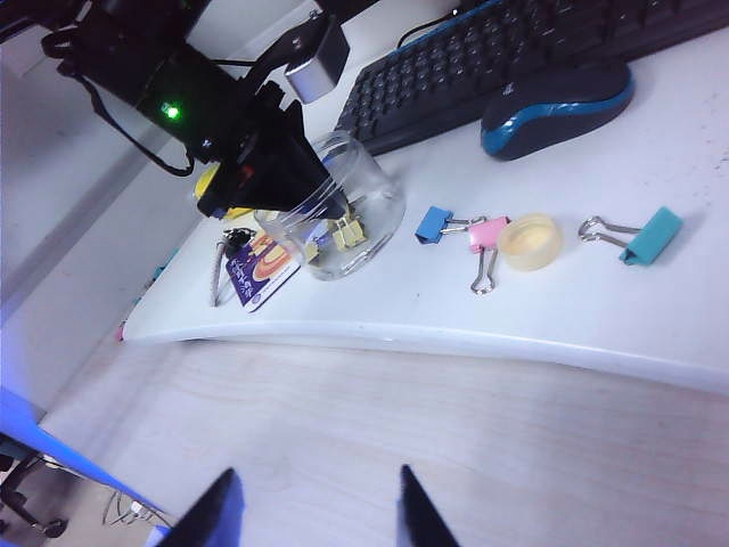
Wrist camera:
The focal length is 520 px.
1. To grasp the blue computer mouse at pixel 553,105, what opening width is needed? (in inches) Reply in plain English.
Around 1.8 inches across.
2. Tell me how far into the scene the blue computer mouse at pixel 553,105 sits, measured from the camera. (in inches) Reply in plain English.
Maybe 12.4 inches.
